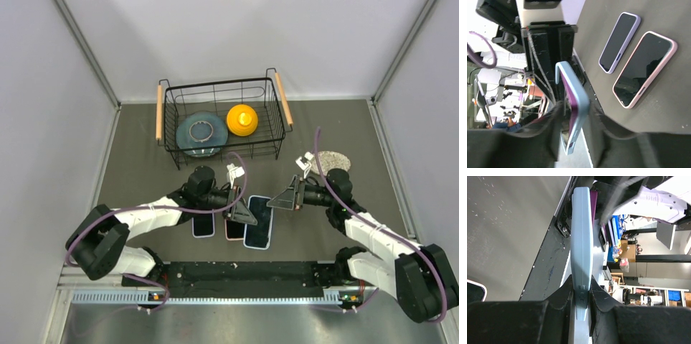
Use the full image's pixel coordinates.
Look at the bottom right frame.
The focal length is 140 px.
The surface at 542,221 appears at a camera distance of 12.5 inches.
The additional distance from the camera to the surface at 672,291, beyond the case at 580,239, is 135.1 inches.
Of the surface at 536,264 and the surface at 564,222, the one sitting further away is the surface at 564,222.
